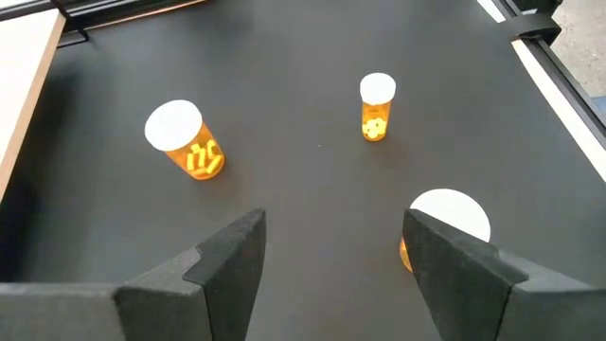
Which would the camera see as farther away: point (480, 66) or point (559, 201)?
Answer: point (480, 66)
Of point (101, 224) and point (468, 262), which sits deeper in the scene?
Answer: point (101, 224)
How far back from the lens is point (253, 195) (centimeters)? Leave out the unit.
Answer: 27.8
